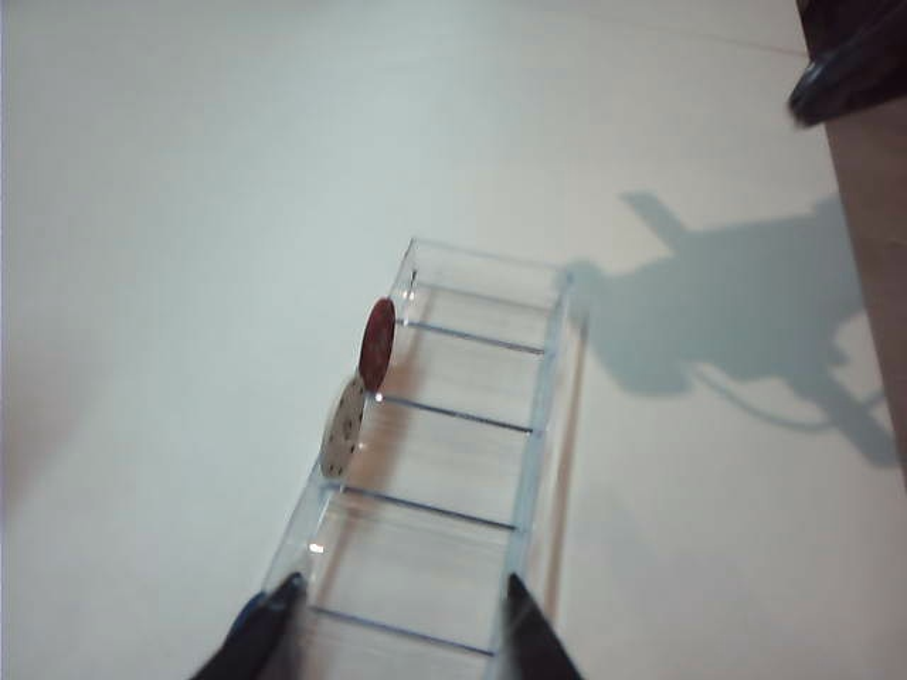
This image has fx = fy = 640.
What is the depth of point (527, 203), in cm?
35.7
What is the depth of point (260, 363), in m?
0.27
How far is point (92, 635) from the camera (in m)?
0.20
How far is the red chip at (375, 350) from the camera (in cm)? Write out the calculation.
Physical size ~ 3.6 cm
Opposite edges: (368, 389), (386, 297)
Apparent size = sqrt((386 - 368)**2 + (389 - 297)**2) = 94 px
Distance = focal length * physical size / apparent size = 640 * 3.6 / 94 = 24.5 cm
